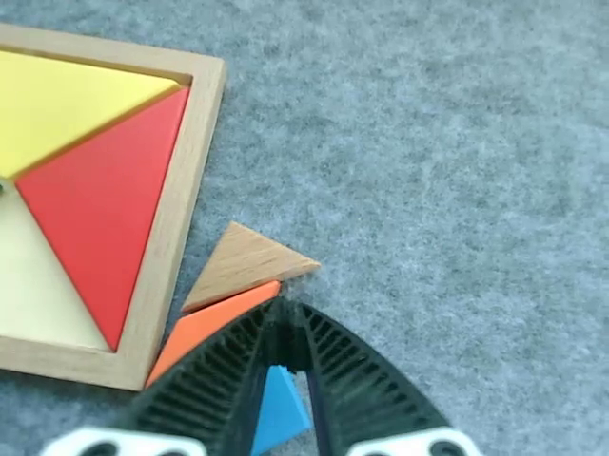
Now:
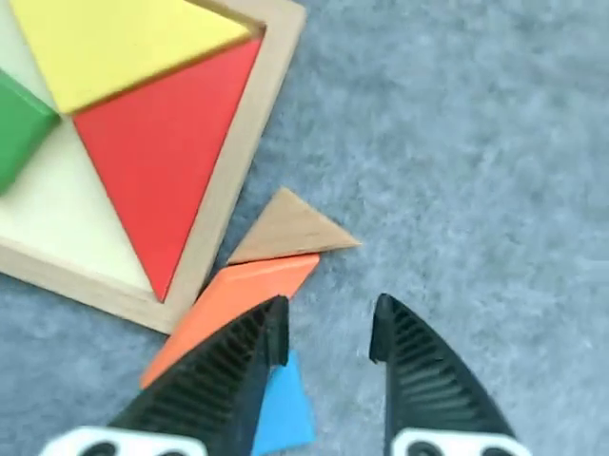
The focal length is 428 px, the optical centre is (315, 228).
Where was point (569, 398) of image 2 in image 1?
[586, 419]
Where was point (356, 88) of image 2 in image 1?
[294, 127]
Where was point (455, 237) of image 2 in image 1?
[414, 250]
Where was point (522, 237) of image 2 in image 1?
[479, 244]
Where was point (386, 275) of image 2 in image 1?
[352, 298]
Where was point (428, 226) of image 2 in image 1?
[385, 243]
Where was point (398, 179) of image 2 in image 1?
[346, 201]
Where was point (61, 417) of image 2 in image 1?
out of view
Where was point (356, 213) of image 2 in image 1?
[310, 237]
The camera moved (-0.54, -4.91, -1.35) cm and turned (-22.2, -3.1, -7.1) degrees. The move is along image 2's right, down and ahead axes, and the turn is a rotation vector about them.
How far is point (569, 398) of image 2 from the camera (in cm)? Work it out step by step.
Same point in image 1: (586, 419)
Lens distortion: small
Corrected for the turn = (586, 419) rotated by (22.2, 3.1, 7.1) degrees = (575, 275)
Disparity in y = 275 - 398 = -123 px
Pixels from centre = 275 - 228 = 47 px
Depth = (focal length * move down - pixels from centre * move ahead) / disparity = (428 * (-4.91) - 47 * (-1.35)) / (-123) = (-2101.48 - (-63.45)) / (-123) = -2038.03 / (-123) = 16.6 cm
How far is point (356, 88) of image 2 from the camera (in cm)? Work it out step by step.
Same point in image 1: (294, 127)
Lens distortion: small
Corrected for the turn = (294, 127) rotated by (22.2, 3.1, 7.1) degrees = (342, -77)
Disparity in y = -77 - 88 = -165 px
Pixels from centre = -77 - 228 = -305 px
Depth = (focal length * move down - pixels from centre * move ahead) / disparity = (428 * (-4.91) - (-305) * (-1.35)) / (-165) = (-2101.48 - 411.75) / (-165) = -2513.23 / (-165) = 15.2 cm
